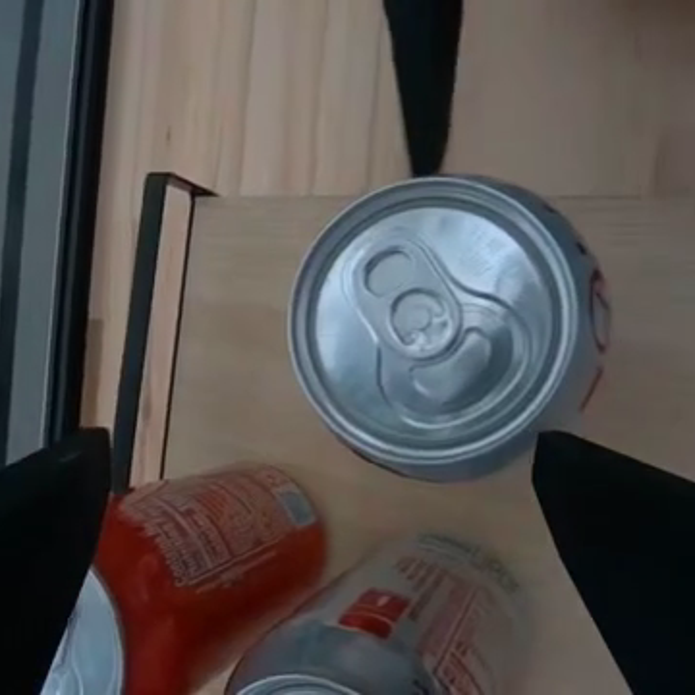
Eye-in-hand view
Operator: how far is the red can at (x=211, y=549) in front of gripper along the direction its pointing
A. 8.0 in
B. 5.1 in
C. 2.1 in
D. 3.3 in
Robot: C. 2.1 in
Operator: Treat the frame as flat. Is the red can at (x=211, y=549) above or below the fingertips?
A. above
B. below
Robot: B. below
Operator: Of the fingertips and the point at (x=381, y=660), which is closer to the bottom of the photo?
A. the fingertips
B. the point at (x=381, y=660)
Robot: B. the point at (x=381, y=660)
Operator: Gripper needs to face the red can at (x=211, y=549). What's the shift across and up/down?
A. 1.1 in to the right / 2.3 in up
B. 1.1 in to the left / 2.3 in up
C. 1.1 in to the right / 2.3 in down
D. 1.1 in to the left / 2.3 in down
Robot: D. 1.1 in to the left / 2.3 in down
